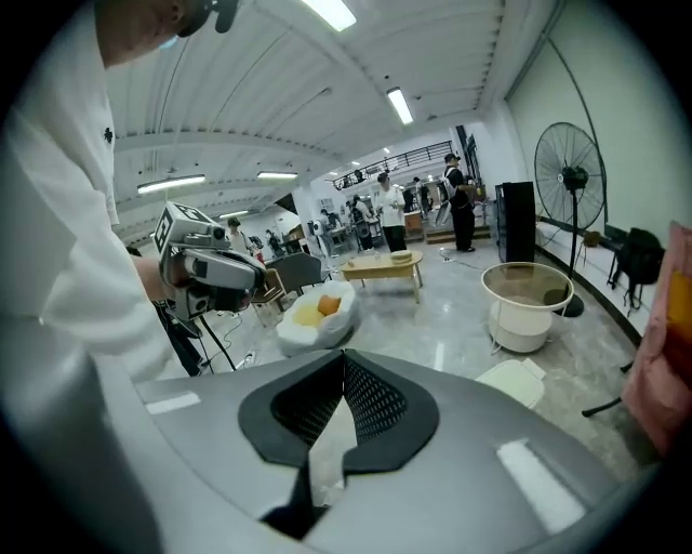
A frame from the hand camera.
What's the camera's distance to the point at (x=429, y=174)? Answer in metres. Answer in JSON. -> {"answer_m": 4.68}
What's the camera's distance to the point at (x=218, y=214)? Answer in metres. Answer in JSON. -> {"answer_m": 4.90}
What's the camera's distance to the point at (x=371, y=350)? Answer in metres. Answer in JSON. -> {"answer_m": 1.24}
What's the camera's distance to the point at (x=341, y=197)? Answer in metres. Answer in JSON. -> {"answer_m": 5.46}
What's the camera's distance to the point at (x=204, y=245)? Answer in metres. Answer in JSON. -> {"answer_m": 0.18}
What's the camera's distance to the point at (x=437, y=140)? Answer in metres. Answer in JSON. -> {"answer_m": 4.36}
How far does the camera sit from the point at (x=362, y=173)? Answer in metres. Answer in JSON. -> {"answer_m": 5.05}
